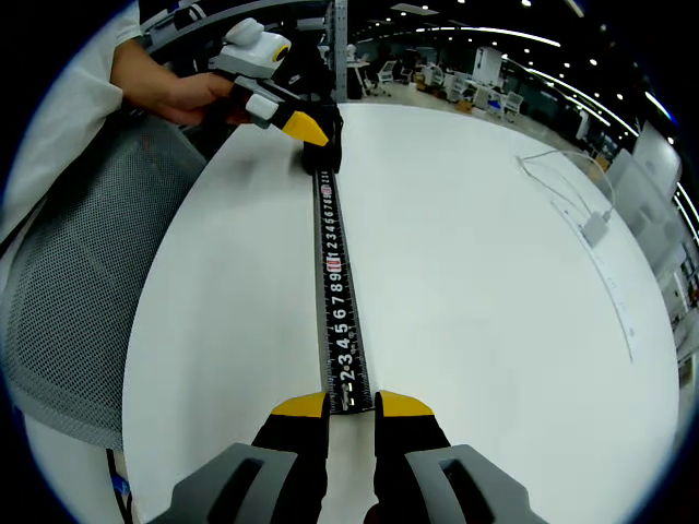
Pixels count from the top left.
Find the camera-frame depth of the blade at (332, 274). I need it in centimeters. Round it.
17 centimeters, roughly.
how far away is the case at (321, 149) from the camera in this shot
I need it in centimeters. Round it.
That's 23 centimeters.
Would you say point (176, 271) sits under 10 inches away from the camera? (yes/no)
yes
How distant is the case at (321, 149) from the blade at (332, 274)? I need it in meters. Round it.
Close to 0.16 meters.
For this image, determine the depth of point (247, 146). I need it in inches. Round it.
Estimated at 13 inches.
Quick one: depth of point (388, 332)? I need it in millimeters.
It's about 152 millimeters away.
